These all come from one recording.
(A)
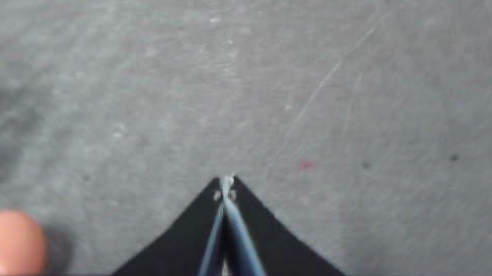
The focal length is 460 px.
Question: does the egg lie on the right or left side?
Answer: left

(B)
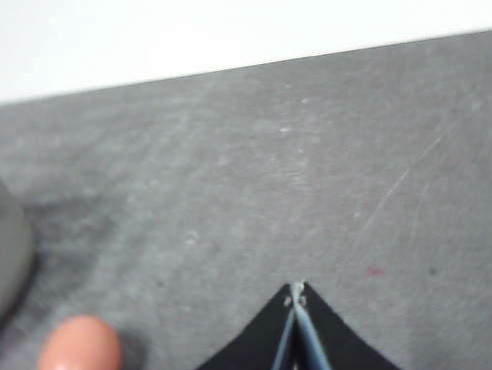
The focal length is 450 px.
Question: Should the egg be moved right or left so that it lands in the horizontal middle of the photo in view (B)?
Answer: right

